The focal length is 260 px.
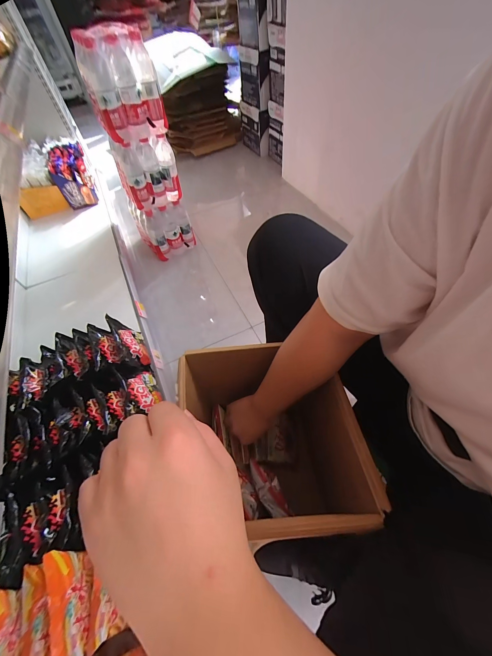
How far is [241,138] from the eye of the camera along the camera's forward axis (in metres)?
1.480

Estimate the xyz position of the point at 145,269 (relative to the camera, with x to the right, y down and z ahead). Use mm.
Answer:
(-402, -234, 1055)

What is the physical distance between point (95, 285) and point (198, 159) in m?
1.126

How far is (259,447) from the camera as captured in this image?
580 millimetres

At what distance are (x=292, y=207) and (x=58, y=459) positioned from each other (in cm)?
134.0

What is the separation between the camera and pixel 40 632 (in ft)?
1.189

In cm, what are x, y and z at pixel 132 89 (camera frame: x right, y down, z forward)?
(-30.9, -64.9, 72.0)

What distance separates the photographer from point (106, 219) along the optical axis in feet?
3.802

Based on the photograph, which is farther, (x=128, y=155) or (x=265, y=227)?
(x=128, y=155)

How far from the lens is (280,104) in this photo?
4.267ft

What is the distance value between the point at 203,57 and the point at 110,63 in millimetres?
1023

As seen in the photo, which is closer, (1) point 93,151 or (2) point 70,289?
(2) point 70,289

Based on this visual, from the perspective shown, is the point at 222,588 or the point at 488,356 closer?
the point at 222,588

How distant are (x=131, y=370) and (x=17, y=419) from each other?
0.792ft

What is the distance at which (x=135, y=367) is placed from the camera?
65.6 centimetres

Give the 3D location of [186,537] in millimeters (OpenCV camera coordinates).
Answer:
(-31, 109, 137)

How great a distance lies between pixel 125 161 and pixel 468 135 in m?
0.976

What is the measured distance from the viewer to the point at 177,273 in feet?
3.725

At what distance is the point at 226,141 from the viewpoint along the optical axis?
4.930 feet

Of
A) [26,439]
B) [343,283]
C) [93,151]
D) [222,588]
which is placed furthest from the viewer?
[93,151]

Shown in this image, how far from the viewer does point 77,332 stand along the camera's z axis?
26.52 inches

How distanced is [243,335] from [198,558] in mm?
793

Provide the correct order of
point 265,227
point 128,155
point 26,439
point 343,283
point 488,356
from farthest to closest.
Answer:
point 128,155, point 26,439, point 265,227, point 343,283, point 488,356
